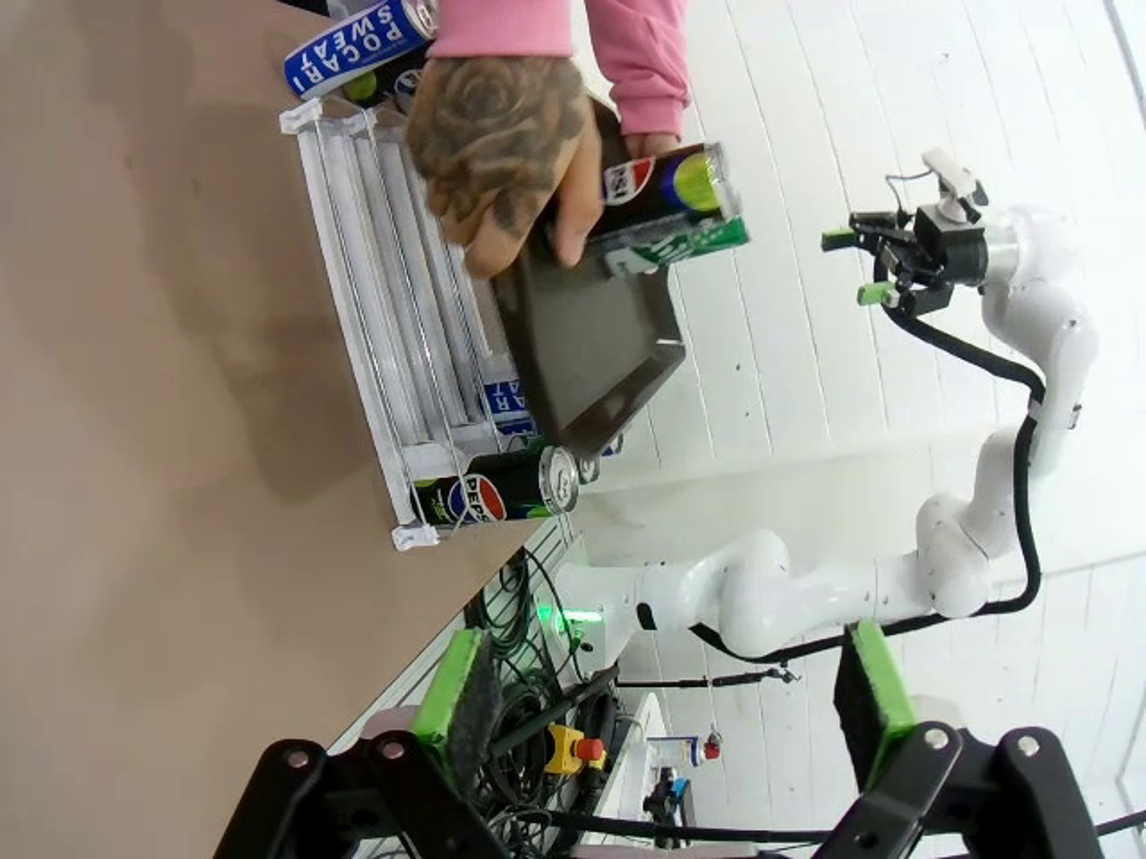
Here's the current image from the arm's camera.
The actual distance between the black can at (x=523, y=484) and the can rack at (x=423, y=362) is close to 17.7 centimeters.
Lengthwise, the black can at (x=523, y=484) comes in at around 13.3 centimeters.
The width of the black can at (x=523, y=484) is 5.0 centimeters.
The camera sees the can rack at a depth of 58.9 centimeters.
In this image, the depth of the blue can at (x=391, y=27) is roughly 41.1 centimeters.
